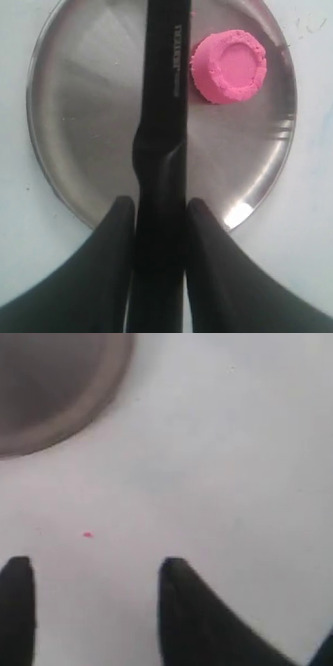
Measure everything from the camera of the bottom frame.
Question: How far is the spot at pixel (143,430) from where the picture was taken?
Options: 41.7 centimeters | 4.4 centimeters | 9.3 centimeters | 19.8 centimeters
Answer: 41.7 centimeters

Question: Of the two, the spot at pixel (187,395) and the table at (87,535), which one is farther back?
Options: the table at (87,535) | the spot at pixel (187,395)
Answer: the spot at pixel (187,395)

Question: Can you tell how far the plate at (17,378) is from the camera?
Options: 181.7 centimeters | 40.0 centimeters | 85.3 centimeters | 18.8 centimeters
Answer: 40.0 centimeters

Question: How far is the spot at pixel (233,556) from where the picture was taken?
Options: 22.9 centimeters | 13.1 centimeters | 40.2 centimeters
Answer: 40.2 centimeters

